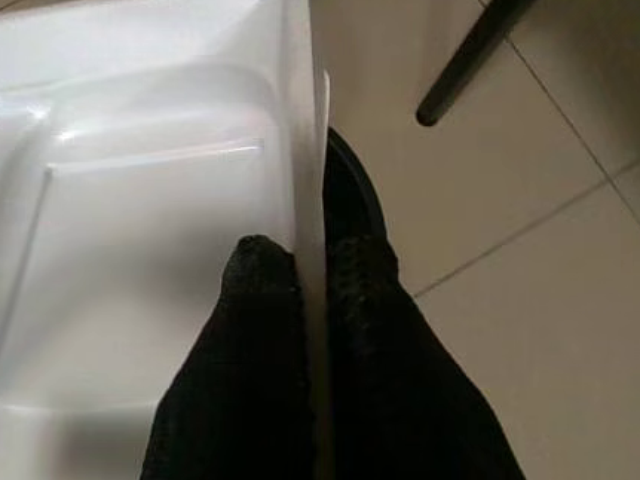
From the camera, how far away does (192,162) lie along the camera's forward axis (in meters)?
0.159

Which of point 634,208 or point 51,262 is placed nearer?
point 51,262

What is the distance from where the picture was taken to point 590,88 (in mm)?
799

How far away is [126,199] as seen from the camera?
156 millimetres

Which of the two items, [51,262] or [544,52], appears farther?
[544,52]

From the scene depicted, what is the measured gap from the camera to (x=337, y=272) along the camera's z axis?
0.083m

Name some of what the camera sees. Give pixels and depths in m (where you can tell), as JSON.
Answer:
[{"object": "bin", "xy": [361, 183]}, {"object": "tray", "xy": [85, 238], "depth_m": 0.152}]

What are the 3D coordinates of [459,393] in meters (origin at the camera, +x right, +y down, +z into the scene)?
(0.015, 0.016, 0.066)

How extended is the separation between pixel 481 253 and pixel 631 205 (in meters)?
0.204

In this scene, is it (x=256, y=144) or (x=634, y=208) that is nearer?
(x=256, y=144)

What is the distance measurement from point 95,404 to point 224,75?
0.087 meters

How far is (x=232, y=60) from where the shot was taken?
0.499ft

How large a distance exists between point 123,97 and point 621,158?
0.760 meters

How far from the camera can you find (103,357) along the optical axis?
0.435 ft

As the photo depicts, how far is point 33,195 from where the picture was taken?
16.2 cm

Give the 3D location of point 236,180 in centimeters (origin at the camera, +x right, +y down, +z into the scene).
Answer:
(-2.1, -1.5, 15.3)

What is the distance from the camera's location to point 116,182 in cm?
16.0
